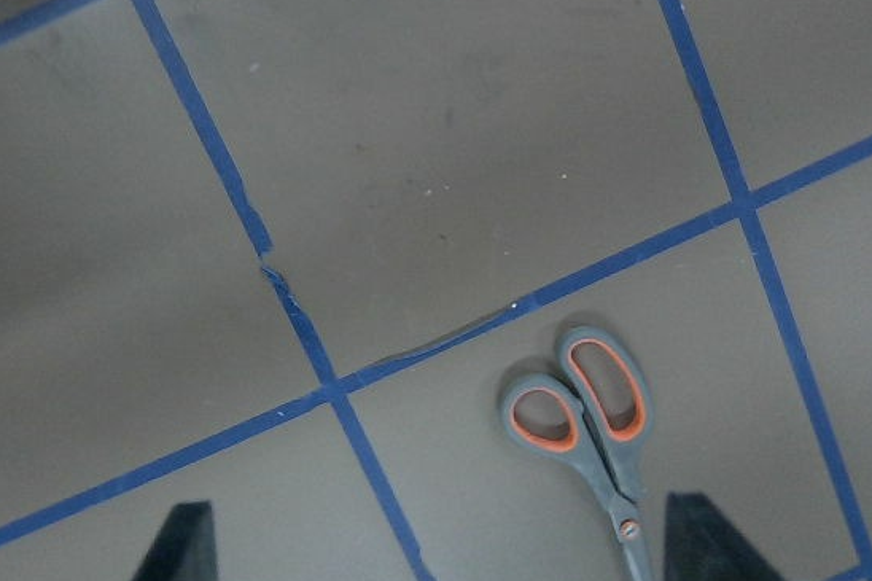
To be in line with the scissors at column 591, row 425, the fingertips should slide ten centimetres to the right.
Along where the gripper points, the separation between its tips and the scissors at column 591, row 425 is twenty-four centimetres.
